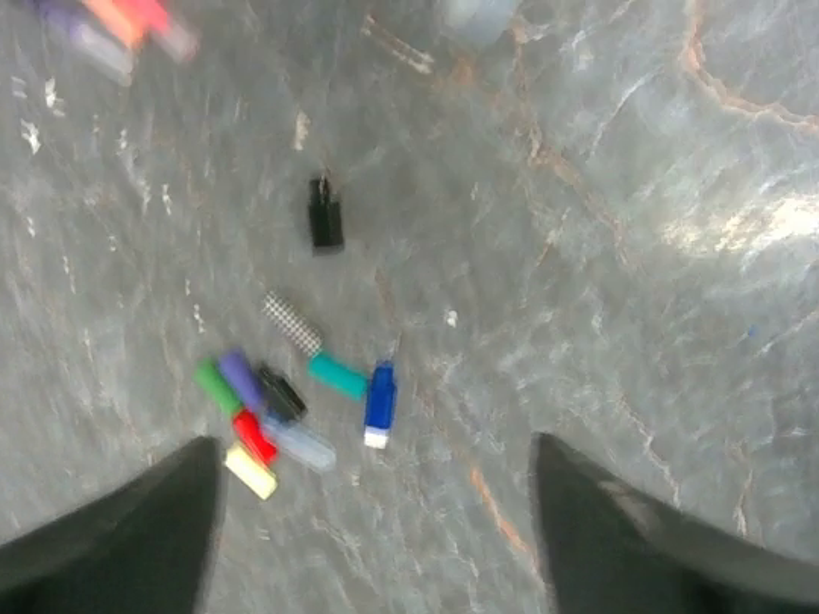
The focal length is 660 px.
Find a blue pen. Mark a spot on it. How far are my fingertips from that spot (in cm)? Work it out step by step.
Where the fingertips would meet: pixel (374, 448), depth ≈ 14.9 cm
Blue pen: pixel (379, 400), depth ≈ 32.1 cm
Forward = object depth − fingertip depth = 32.1 − 14.9 = 17.2 cm
Right of the fingertips ≈ 0.0 cm
Down from the fingertips ≈ -0.1 cm
Total distance = √(forward² + right² + down²) = √(17.2² + 0.0² + (-0.1)²) = 17.2 cm
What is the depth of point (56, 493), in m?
0.410
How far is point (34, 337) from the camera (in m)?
0.370
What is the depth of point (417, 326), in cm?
31.3
